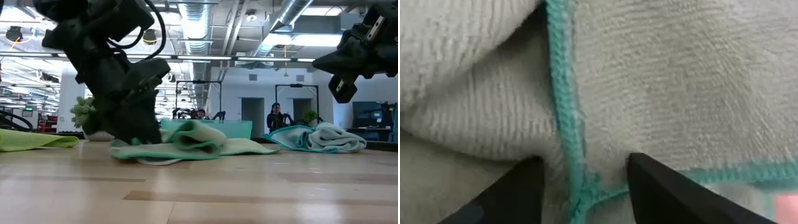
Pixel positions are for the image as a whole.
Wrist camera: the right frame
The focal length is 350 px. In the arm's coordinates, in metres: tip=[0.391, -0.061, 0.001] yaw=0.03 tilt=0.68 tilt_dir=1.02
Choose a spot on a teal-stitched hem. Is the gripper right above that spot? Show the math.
Teal-stitched hem: pixel (573, 197)
Going straight down, the gripper lands at: (582, 170)
Error right in the picture ≈ -0.005 m
Error up in the picture ≈ -0.008 m
Picture right, in the arm's axes = (cos(yaw), sin(yaw)) = (cos(0.03), sin(0.03)) = (1.000, 0.030)
Picture up, in the arm's axes = (-sin(yaw), cos(yaw)) = (-0.030, 1.000)
Move = error right · picture right + error up · picture up = -0.005 · (1.000, 0.030) + (-0.008) · (-0.030, 1.000) = (-0.005, -0.008) m
Goal = tip + move = (0.391, -0.061) + (-0.005, -0.008) = (0.386, -0.069) m
Distance to move = √((-0.005)² + (-0.008)²) = 0.009 m
Lined up (within 0.02 m)? 0.009 < 0.02, so yes
